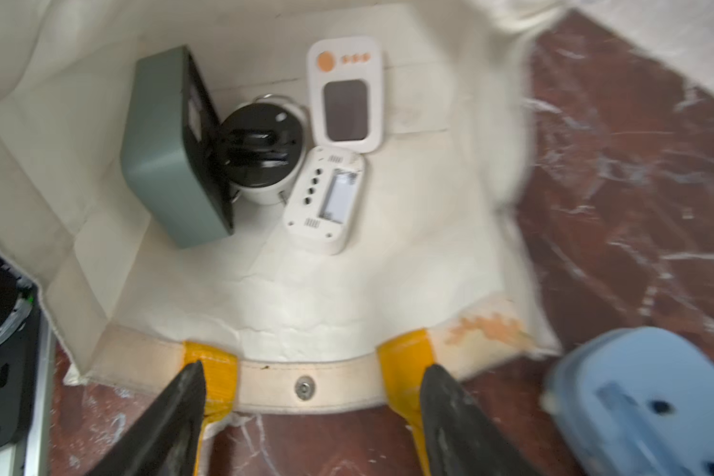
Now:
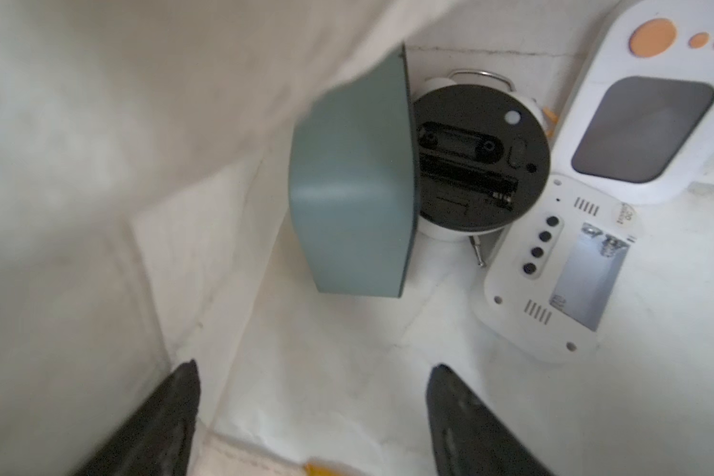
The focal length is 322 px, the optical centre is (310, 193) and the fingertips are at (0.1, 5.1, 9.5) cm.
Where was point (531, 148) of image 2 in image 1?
[291, 132]
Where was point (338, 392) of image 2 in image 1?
[203, 304]
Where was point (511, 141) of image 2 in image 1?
[280, 130]
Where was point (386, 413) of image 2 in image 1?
[241, 313]
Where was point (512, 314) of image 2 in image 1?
[298, 229]
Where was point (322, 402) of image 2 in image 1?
[193, 308]
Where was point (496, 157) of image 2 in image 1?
[274, 141]
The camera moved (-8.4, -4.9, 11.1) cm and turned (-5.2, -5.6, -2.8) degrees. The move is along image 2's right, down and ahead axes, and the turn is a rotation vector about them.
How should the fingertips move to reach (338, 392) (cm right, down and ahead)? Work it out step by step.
Match in image 1: (203, 304)
Lens distortion: small
Corrected for the turn = (203, 304) rotated by (5.2, 5.6, 2.8) degrees = (235, 265)
Parallax in y = 265 - 392 = -127 px
Pixels from centre = 265 - 193 = 72 px
Depth = (focal length * move down - pixels from centre * move ahead) / parallax = (322 * (-4.9) - 72 * 11.1) / (-127) = (-1577.8 - 799.2) / (-127) = -2377 / (-127) = 18.7 cm
Right of the camera ≈ 1.6 cm
Down from the camera ≈ 10.8 cm
From the fingertips = (right, down, depth) - fingertips = (1.6, 10.8, 18.7) - (0.1, 5.1, 9.5) = (1.5, 5.7, 9.2) cm
Between the fingers? no
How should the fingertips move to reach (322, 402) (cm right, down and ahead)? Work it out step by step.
Match in image 1: (193, 308)
Lens distortion: small
Corrected for the turn = (193, 308) rotated by (5.2, 5.6, 2.8) degrees = (226, 268)
Parallax in y = 268 - 402 = -134 px
Pixels from centre = 268 - 193 = 75 px
Depth = (focal length * move down - pixels from centre * move ahead) / parallax = (322 * (-4.9) - 75 * 11.1) / (-134) = (-1577.8 - 832.5) / (-134) = -2410.3 / (-134) = 18.0 cm
Right of the camera ≈ 0.7 cm
Down from the camera ≈ 10.9 cm
From the fingertips = (right, down, depth) - fingertips = (0.7, 10.9, 18.0) - (0.1, 5.1, 9.5) = (0.6, 5.8, 8.5) cm
Between the fingers? no
